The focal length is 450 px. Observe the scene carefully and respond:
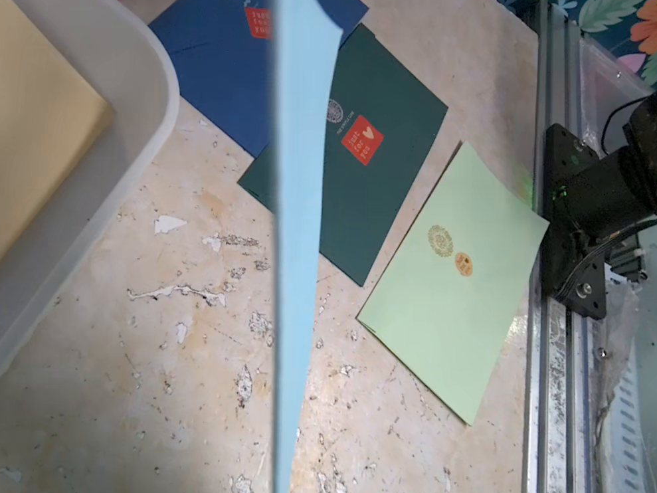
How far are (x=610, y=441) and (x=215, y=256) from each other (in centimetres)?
34.9

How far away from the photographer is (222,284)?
267mm

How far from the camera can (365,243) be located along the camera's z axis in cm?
33.6

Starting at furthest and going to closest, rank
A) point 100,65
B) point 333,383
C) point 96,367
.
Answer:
1. point 333,383
2. point 100,65
3. point 96,367

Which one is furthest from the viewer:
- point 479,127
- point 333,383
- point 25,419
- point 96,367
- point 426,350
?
point 479,127

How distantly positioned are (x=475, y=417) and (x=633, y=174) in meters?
0.241

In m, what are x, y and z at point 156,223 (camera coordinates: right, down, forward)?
(-0.105, -0.012, 0.262)

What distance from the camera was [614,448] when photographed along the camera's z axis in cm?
37.4

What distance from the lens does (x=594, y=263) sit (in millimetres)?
445

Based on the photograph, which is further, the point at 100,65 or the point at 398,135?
the point at 398,135

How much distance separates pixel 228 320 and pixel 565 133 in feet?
1.415

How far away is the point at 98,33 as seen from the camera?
227 mm

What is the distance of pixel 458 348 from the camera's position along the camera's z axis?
0.339m

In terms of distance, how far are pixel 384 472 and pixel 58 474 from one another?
184mm

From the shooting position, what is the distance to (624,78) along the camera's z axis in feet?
2.215

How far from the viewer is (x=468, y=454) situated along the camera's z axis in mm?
306

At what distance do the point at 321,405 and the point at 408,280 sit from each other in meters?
0.120

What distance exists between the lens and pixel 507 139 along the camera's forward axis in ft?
1.595

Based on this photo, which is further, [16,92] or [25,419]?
[16,92]

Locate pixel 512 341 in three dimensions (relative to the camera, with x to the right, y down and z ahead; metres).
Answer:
(0.146, 0.074, 0.371)

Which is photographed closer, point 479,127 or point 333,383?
point 333,383

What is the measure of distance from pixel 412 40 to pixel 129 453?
0.429 meters

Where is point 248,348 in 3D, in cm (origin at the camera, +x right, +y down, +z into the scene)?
(-4.9, 5.8, 25.9)
